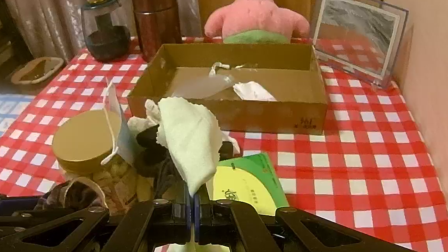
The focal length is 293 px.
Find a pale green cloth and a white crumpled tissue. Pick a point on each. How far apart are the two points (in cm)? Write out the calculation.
Pale green cloth: at (190, 145), depth ≈ 14.5 cm
White crumpled tissue: at (253, 90), depth ≈ 52.9 cm
Difference across the image ≈ 13.3 cm
Depth difference = 52.9 - 14.5 = 38.4 cm
Distance = sqrt(difference across the image^2 + depth difference^2) = sqrt(13.3^2 + 38.4^2) = 40.6 cm
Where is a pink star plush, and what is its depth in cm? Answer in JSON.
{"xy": [259, 5], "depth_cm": 59.4}
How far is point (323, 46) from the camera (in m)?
0.603
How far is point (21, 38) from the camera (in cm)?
209.3
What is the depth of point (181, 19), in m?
1.625
